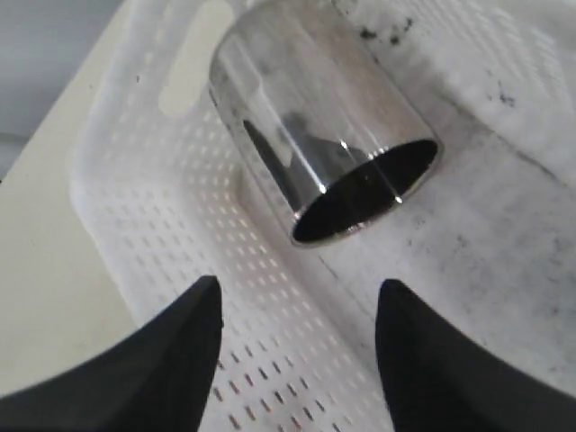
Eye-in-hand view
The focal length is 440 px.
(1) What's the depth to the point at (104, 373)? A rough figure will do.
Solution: roughly 7 cm
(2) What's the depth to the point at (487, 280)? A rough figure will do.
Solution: roughly 17 cm
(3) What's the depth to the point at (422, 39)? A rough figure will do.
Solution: roughly 19 cm
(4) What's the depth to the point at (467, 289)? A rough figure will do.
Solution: roughly 17 cm
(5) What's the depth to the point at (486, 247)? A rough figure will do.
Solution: roughly 17 cm
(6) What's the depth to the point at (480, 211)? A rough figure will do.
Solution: roughly 17 cm
